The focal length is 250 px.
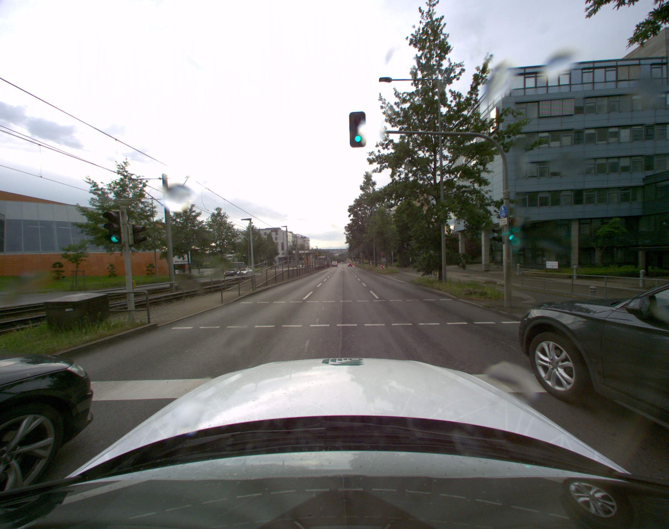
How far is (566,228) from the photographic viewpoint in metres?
32.8

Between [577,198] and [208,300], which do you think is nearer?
[208,300]

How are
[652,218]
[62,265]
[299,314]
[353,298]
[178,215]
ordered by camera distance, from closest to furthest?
[299,314], [353,298], [652,218], [62,265], [178,215]

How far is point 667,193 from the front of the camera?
94.1 feet

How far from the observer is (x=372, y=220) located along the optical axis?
36.9 meters

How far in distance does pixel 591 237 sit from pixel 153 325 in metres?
37.7

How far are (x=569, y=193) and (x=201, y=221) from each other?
51.8 meters

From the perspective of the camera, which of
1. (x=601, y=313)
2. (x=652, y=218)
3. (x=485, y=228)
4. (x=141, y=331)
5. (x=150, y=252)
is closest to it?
(x=601, y=313)

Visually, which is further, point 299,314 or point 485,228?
point 485,228

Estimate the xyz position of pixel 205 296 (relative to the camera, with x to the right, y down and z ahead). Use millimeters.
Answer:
(-6625, 1660, 12419)

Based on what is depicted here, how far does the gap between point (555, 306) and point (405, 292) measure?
10.4 meters

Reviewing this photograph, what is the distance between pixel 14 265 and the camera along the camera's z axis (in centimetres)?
3303

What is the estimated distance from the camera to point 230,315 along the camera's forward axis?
7.84 meters

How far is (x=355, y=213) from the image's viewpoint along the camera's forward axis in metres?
43.3

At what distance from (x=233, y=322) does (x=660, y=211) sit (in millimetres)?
43005

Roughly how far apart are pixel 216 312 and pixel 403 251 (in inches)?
1742

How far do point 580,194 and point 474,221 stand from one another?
2684cm

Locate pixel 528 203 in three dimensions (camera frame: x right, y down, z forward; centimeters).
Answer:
(2608, -814, 3445)

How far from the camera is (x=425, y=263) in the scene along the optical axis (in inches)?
604

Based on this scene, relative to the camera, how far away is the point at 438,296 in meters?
11.2

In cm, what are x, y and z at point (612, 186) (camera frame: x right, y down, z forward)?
(3088, -854, 2831)

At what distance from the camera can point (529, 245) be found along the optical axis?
34283 mm

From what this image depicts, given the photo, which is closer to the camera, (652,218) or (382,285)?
(382,285)
